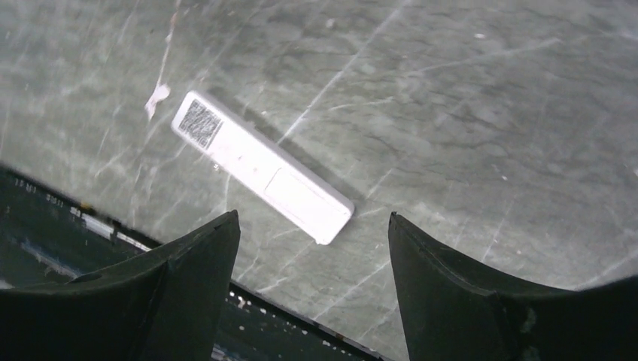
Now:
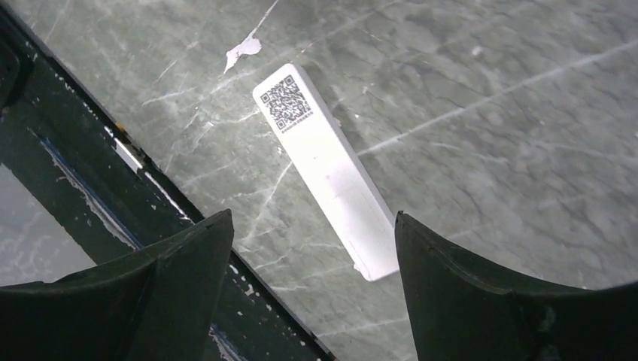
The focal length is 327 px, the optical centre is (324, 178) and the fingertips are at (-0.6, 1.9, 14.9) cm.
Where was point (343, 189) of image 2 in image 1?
[272, 175]
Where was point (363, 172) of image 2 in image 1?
[285, 155]
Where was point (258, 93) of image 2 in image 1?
[176, 125]
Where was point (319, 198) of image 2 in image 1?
[261, 193]
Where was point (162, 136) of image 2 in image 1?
[120, 197]
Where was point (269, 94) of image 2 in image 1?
[185, 121]
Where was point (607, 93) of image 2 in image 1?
[439, 14]
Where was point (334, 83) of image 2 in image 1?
[236, 93]
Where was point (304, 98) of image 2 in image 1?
[212, 112]
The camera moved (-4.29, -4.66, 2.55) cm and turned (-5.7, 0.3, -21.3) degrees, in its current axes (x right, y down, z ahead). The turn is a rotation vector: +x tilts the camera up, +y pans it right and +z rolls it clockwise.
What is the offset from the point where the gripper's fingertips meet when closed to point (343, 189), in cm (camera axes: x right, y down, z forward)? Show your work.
In image 1: (272, 175)
Lens distortion: small
Corrected for the turn = (272, 175) rotated by (5.7, -0.3, 21.3) degrees = (281, 124)
Disparity in y = 124 - 189 = -65 px
Pixels from centre = 124 - 178 = -54 px
Depth = (focal length * move down - pixels from centre * move ahead) / disparity = (327 * (-4.66) - (-54) * 2.55) / (-65) = (-1523.82 - (-137.7)) / (-65) = -1386.12 / (-65) = 21.3 cm
Right of the camera = (x - centre x) * depth / focal length = (343 - 324) * 21.3 / 327 = 1.2 cm
Down from the camera = (y - centre y) * depth / focal length = (189 - 178) * 21.3 / 327 = 0.7 cm
Offset = (right, down, depth) - fingertips = (1.2, 0.7, 21.3) - (-0.6, 1.9, 14.9) = (1.8, -1.2, 6.4) cm
Between the fingers? no
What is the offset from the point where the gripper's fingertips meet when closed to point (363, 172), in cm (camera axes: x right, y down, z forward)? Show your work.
In image 1: (285, 155)
Lens distortion: small
Corrected for the turn = (285, 155) rotated by (5.7, -0.3, 21.3) degrees = (300, 110)
Disparity in x = 300 - 363 = -63 px
Pixels from centre = 300 - 324 = -24 px
Depth = (focal length * move right - pixels from centre * move ahead) / disparity = (327 * (-4.29) - (-24) * 2.55) / (-63) = (-1402.83 - (-61.2)) / (-63) = -1341.63 / (-63) = 21.3 cm
Right of the camera = (x - centre x) * depth / focal length = (363 - 324) * 21.3 / 327 = 2.5 cm
Down from the camera = (y - centre y) * depth / focal length = (172 - 178) * 21.3 / 327 = -0.4 cm
Offset = (right, down, depth) - fingertips = (2.5, -0.4, 21.3) - (-0.6, 1.9, 14.9) = (3.1, -2.3, 6.4) cm
Between the fingers? no
